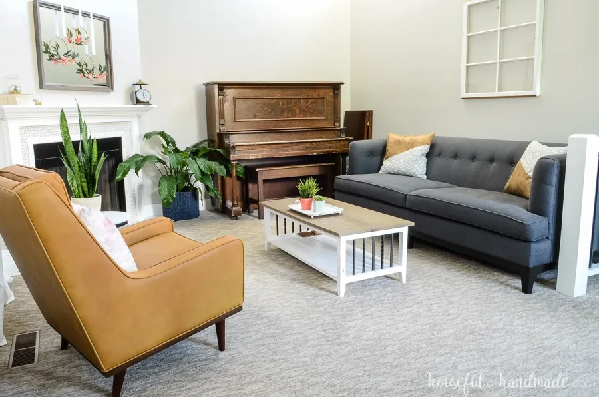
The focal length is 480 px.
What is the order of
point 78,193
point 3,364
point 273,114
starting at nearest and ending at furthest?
point 3,364 → point 78,193 → point 273,114

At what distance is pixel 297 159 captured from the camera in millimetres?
5598

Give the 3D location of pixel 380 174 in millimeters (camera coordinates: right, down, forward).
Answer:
(733, -214, 4379)

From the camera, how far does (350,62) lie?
6.14 meters

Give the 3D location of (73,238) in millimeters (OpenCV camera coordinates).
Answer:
(-720, 128, 1540)

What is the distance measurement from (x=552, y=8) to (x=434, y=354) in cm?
301

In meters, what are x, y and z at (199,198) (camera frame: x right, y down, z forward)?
(-1.11, 0.00, 5.40)

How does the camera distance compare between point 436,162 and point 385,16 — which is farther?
point 385,16

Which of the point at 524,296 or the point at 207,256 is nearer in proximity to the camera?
the point at 207,256

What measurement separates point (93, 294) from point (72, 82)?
2.99 meters

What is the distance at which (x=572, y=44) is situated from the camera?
362 centimetres

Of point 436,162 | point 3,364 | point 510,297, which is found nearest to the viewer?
point 3,364

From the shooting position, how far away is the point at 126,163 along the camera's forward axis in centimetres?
444

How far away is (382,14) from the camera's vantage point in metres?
5.56

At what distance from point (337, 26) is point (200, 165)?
107 inches

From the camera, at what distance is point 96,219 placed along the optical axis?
1.73 metres

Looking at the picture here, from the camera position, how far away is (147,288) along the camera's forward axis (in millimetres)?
1771

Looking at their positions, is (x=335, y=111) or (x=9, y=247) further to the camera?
(x=335, y=111)

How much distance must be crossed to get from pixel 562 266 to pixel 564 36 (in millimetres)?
1916

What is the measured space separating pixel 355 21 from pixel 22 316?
16.1ft

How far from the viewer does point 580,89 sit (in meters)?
3.60

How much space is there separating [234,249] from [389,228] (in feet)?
3.66

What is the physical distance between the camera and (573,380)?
6.30 feet
